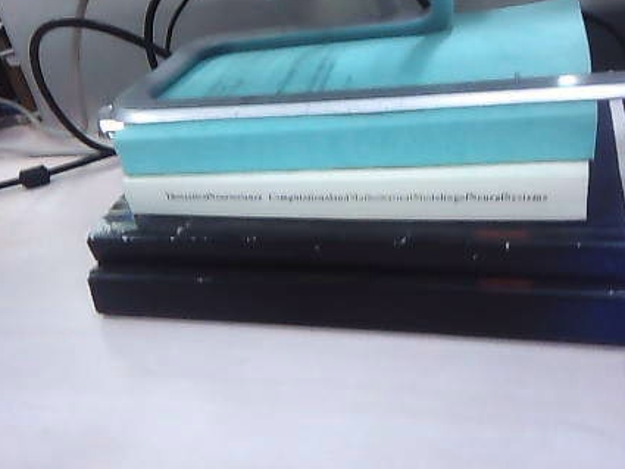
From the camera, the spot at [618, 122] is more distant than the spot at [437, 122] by 7 centimeters.
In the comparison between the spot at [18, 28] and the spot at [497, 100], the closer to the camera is the spot at [497, 100].
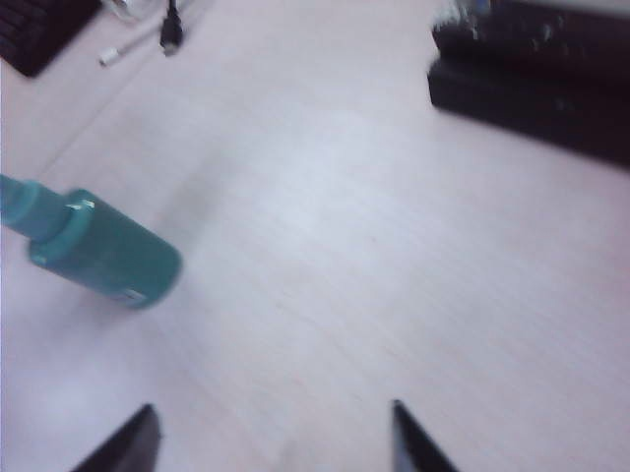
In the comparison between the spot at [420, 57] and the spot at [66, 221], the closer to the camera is the spot at [66, 221].
